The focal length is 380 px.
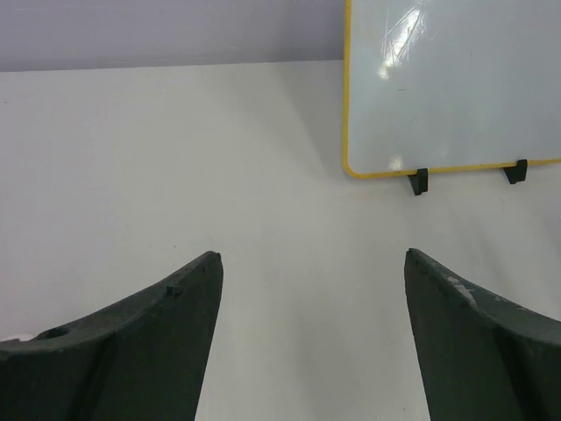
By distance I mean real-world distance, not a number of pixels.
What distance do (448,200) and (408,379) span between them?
239mm

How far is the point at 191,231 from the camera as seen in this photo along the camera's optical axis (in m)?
0.461

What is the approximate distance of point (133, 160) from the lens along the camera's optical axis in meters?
0.510

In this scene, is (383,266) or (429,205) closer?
(383,266)

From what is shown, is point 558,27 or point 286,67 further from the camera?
point 286,67

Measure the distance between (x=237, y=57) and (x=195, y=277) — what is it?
0.570m

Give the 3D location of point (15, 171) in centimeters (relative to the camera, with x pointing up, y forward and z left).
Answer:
(4.8, 49.6, 32.4)

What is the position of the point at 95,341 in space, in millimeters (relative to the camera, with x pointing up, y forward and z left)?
(-23, 71, 33)

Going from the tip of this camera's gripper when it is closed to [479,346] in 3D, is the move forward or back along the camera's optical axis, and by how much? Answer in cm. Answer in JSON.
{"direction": "back", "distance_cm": 7.3}

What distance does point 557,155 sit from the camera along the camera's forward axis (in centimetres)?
49.6

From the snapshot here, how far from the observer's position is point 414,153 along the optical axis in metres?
0.466

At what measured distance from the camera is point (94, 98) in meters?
0.560

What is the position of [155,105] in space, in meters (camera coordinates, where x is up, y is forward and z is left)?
(0.149, 0.558, 0.176)

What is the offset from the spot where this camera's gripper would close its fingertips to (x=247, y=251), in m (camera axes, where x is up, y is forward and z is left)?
(-0.029, 0.300, 0.050)

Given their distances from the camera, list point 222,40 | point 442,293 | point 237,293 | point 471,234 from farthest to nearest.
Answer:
1. point 222,40
2. point 471,234
3. point 237,293
4. point 442,293

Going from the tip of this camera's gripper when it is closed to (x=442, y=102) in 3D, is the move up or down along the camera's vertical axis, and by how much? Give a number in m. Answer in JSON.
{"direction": "up", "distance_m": 0.152}

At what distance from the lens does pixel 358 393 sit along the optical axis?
374 millimetres

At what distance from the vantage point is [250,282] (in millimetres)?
430

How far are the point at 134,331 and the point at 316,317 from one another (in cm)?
35.1

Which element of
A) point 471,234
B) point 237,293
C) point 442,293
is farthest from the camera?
point 471,234

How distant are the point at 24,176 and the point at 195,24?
1.001 ft

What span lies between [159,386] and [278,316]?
33.0 centimetres

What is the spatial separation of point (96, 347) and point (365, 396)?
14.39 inches

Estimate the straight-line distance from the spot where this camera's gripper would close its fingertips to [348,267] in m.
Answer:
0.305

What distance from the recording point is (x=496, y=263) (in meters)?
0.448

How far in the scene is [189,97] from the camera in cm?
56.9
